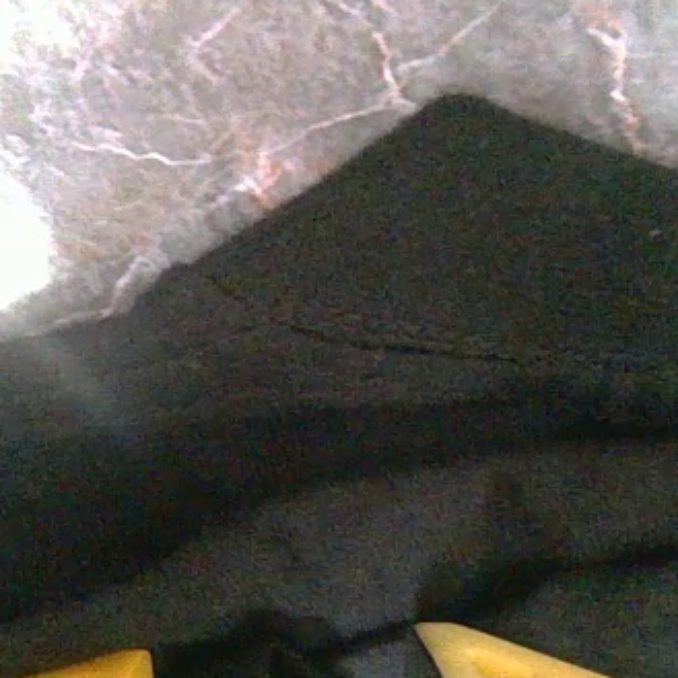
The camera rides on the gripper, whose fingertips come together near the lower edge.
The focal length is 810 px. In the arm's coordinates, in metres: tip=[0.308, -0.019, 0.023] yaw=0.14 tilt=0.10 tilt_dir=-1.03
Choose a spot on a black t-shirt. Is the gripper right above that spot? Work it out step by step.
Black t-shirt: at (444, 324)
Where the gripper would land: (277, 658)
Gap right in the image ≈ 0.017 m
Gap up in the image ≈ 0.040 m
Image right, in the arm's axes = (cos(yaw), sin(yaw)) = (cos(0.14), sin(0.14)) = (0.990, 0.140)
Image up, in the arm's axes = (-sin(yaw), cos(yaw)) = (-0.140, 0.990)
Move = gap right × image right + gap up × image up = 0.017 × (0.990, 0.140) + 0.040 × (-0.140, 0.990) = (0.011, 0.042) m
Target = tip + move = (0.308, -0.019) + (0.011, 0.042) = (0.319, 0.023) m
Length of the move = √(0.011² + 0.042²) = 0.043 m
Lined up (within 0.02 m)? 0.043 ≥ 0.02, so no
